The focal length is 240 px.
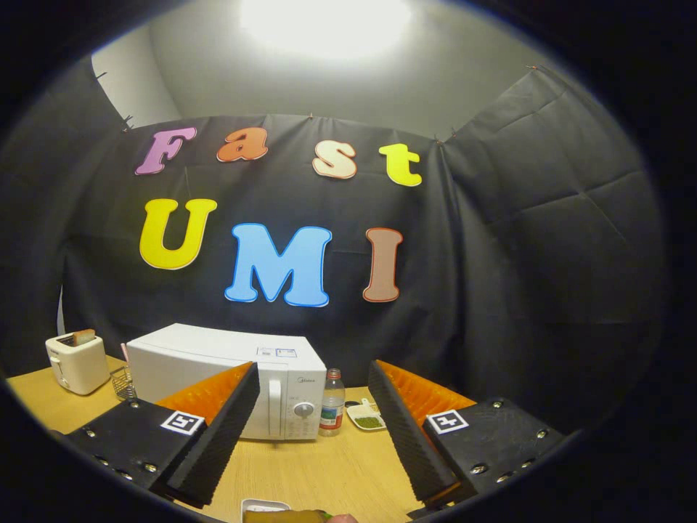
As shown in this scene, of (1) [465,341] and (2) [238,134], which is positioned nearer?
(1) [465,341]

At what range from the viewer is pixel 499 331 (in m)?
0.625

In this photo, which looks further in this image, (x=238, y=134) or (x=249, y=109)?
(x=249, y=109)

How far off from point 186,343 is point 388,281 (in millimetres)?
665

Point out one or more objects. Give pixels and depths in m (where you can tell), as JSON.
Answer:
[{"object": "white microwave", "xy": [198, 351], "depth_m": 0.348}, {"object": "table", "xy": [312, 472]}, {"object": "ceiling lamp", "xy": [325, 25]}]

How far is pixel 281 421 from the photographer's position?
34.0 cm

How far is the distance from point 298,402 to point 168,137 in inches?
51.89

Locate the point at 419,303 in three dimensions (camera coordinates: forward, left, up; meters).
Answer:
(0.837, -0.263, -0.172)

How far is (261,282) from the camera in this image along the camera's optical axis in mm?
727

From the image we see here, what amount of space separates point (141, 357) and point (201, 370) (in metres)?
0.127

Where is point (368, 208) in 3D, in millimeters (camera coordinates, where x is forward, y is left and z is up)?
(870, -78, 229)

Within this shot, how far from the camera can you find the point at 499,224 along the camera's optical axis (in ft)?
2.292

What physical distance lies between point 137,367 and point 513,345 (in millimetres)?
964

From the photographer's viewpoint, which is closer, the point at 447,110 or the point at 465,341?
the point at 465,341

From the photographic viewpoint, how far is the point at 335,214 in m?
0.836

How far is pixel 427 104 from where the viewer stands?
142.3 cm

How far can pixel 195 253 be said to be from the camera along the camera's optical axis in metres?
0.692

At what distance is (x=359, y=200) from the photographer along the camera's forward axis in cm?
86.8
